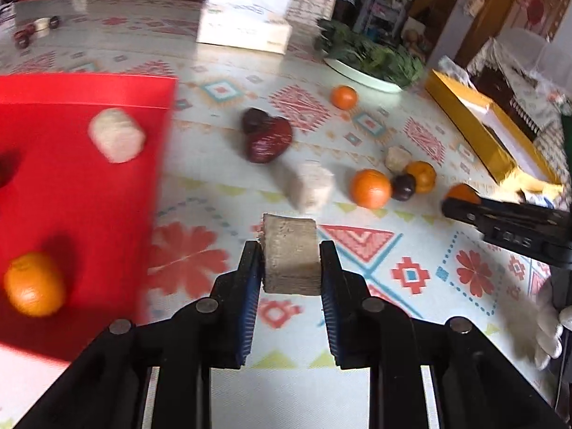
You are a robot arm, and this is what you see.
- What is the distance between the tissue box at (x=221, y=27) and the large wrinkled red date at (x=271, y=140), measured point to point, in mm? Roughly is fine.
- 261 mm
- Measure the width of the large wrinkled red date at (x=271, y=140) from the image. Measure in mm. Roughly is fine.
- Just about 28 mm.
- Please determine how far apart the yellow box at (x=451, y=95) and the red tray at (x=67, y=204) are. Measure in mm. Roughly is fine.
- The distance is about 594 mm.
